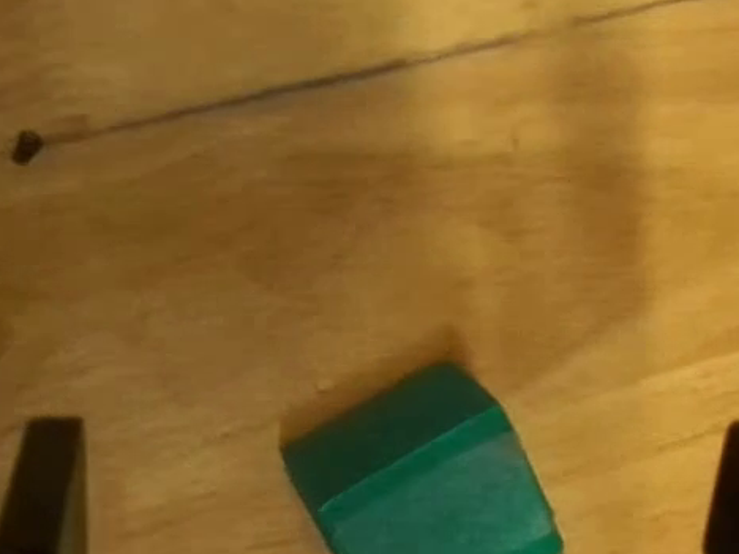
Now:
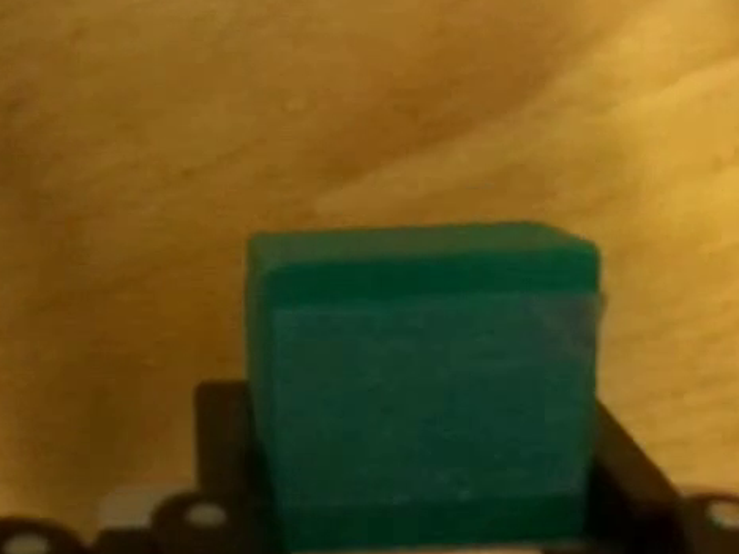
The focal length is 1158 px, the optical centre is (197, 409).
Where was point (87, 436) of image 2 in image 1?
out of view
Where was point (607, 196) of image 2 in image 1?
[574, 468]
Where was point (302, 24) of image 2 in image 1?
[341, 319]
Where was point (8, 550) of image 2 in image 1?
on the gripper
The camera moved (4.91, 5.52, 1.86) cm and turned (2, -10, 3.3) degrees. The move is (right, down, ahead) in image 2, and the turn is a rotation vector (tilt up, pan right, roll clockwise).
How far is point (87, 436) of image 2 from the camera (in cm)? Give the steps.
Match in image 1: out of view, so can't triangulate
Depth by eye ~ 22.4 cm
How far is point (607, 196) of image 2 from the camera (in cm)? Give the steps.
Match in image 1: (574, 468)
Lens distortion: small
Without the rotation = (574, 468) rotated by (-2, 10, -3.3) degrees = (819, 485)
Shift in y = 485 - 196 = 289 px
Pixels from centre = 485 - 409 = 76 px
Depth = (focal length * move down - pixels from centre * move ahead) / shift = (1158 * 5.52 - 76 * 1.86) / 289 = (6392.16 - 141.36) / 289 = 6250.8 / 289 = 21.6 cm
